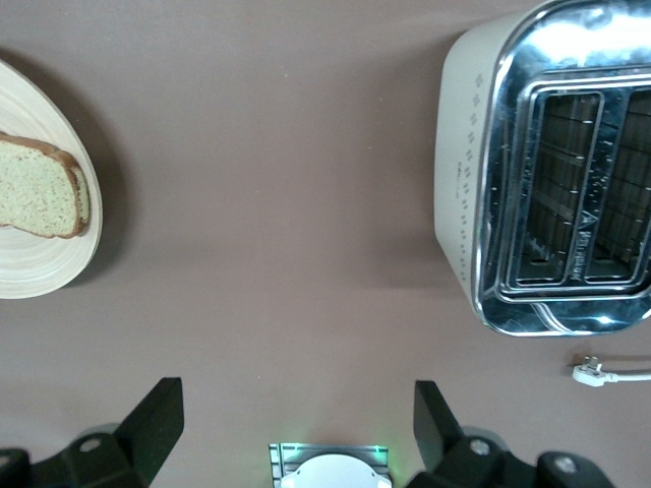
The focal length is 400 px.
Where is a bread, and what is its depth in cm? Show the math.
Location: (44, 188)
Opposite edges: (44, 142), (44, 237)
Size in pixels = 237 − 142 = 95 px
Actual size ≈ 11.1 cm
Distance from the camera = focal length × actual size ÷ size in pixels = 400 × 11.1 ÷ 95 = 46.7 cm
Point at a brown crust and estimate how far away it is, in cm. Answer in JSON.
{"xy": [62, 157], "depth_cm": 41.8}
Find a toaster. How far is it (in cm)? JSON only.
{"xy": [564, 70], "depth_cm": 24.1}
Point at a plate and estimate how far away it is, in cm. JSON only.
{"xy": [37, 264], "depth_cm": 49.8}
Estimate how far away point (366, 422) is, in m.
0.619
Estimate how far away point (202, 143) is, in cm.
45.1
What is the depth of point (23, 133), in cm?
43.7
